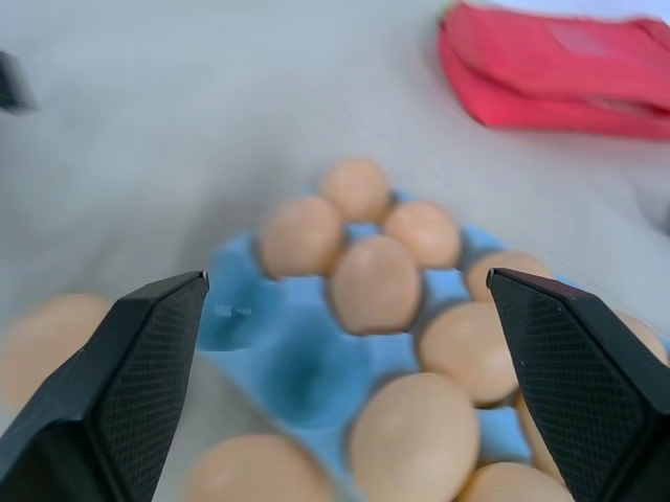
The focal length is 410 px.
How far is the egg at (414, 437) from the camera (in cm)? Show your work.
Actual size ~ 4.4 cm
Endpoints: (350, 437), (478, 437)
Apparent size = 478 - 350 = 128 px
Depth = focal length * actual size / apparent size = 410 * 4.4 / 128 = 14.1 cm
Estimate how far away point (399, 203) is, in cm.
24.1
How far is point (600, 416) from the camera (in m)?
0.063
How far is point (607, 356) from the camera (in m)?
0.062
